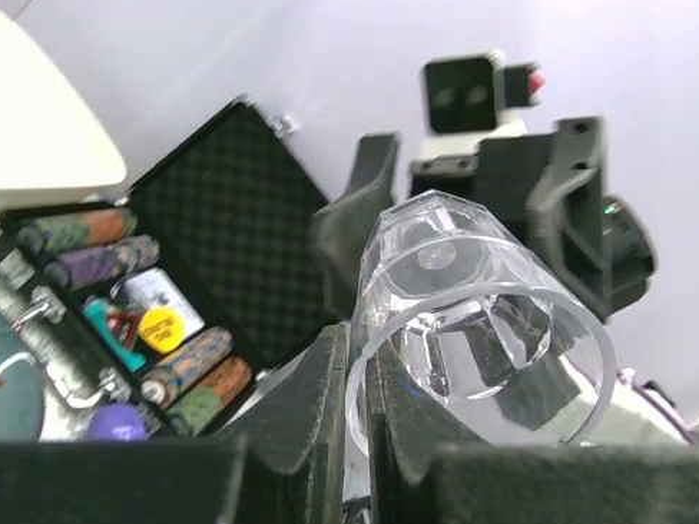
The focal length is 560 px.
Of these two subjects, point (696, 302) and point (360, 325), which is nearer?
point (360, 325)

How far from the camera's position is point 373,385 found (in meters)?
0.106

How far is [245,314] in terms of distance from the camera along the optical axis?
28.79 inches

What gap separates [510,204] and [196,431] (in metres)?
0.403

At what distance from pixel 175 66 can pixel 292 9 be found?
177mm

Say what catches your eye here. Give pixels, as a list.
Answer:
- glass (489, 342)

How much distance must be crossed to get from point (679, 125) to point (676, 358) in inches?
11.39

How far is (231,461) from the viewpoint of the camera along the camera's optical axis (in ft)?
0.128

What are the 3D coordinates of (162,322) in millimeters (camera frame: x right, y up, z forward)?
(-206, -67, 623)

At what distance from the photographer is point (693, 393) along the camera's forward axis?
70.2 cm

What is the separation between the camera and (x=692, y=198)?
2.158 ft

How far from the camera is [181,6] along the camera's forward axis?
753 millimetres

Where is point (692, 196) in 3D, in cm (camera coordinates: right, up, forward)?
(41.0, 7.8, 65.8)

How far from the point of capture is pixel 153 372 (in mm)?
556

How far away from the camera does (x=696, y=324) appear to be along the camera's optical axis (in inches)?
26.98

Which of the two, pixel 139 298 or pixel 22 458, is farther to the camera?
pixel 139 298

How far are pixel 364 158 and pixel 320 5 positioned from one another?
515 mm

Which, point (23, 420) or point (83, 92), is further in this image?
point (83, 92)
